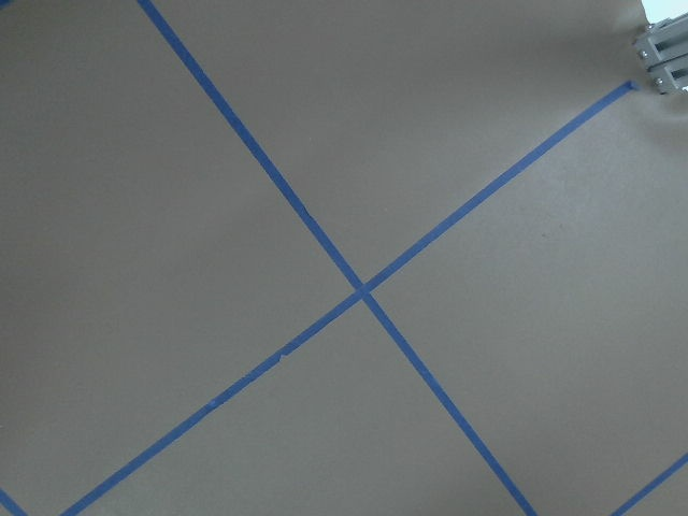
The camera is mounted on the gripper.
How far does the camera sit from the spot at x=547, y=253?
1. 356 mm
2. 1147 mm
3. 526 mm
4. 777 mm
3
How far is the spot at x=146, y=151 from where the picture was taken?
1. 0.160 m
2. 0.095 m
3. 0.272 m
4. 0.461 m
4
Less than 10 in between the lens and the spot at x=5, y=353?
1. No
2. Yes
1
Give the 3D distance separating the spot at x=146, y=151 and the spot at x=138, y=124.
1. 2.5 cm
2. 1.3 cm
1
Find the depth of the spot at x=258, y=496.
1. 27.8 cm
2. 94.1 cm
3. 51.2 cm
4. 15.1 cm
3
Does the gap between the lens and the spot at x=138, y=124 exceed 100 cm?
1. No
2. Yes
1
